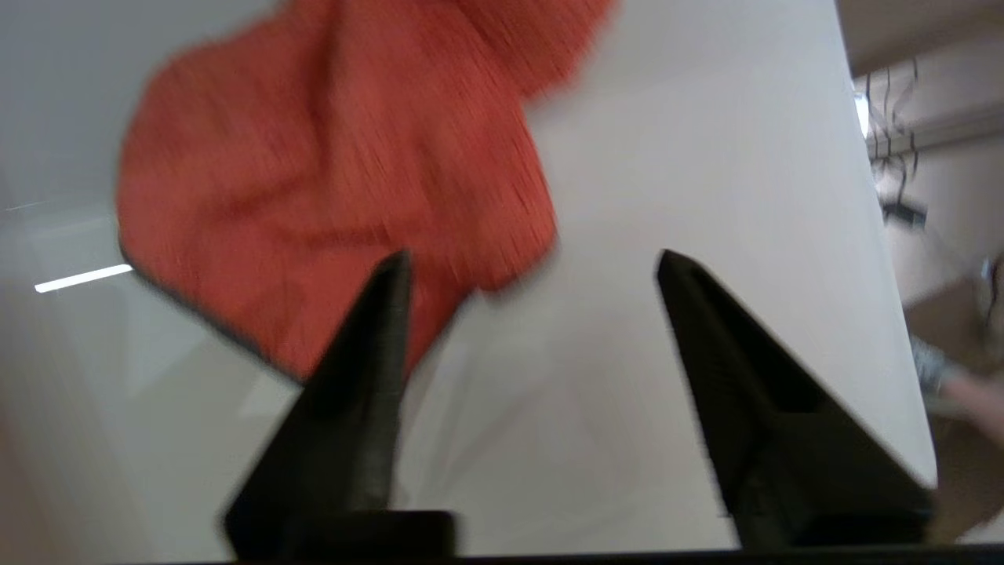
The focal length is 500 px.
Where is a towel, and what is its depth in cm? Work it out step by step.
Pixel: (336, 172)
Endpoints: (117, 190), (547, 190)
Apparent size = 547 − 117 = 430 px
Real size ≈ 13.4 cm
Depth = focal length × real size ÷ apparent size = 500 × 13.4 ÷ 430 = 15.6 cm
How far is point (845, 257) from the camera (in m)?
0.249
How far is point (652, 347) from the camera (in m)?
0.224
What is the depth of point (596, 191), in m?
0.214
